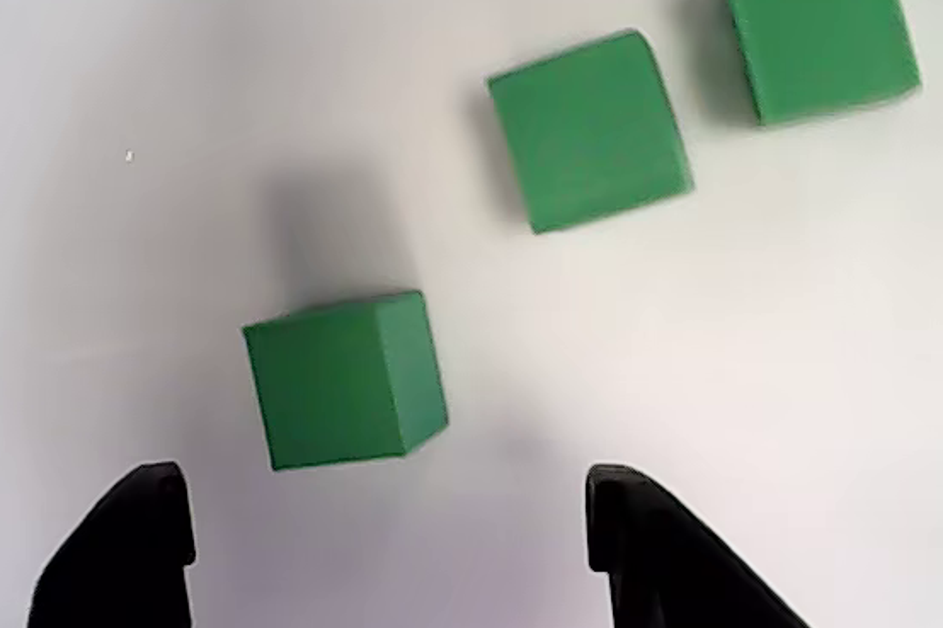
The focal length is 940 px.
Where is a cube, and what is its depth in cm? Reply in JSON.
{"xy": [348, 375], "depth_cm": 12.4}
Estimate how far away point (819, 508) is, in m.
0.13
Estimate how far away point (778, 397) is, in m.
0.13
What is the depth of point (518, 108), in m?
0.12
